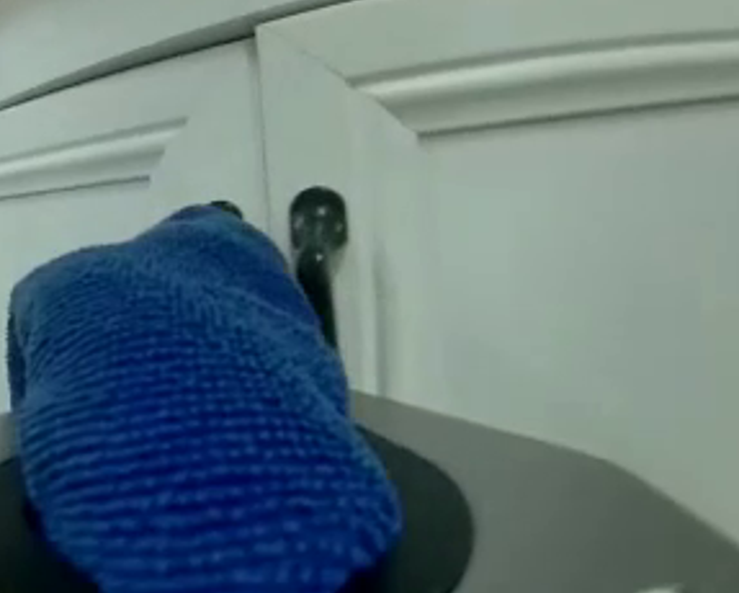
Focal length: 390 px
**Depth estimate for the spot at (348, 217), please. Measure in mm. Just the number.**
121

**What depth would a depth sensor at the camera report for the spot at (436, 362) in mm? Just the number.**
130

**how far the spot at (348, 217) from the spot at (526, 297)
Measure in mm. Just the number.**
59

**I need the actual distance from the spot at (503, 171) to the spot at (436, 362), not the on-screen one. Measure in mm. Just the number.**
61

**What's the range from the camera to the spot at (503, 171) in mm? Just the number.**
119

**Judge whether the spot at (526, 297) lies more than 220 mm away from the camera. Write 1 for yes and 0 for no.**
0

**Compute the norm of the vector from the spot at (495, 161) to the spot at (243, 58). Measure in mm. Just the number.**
92

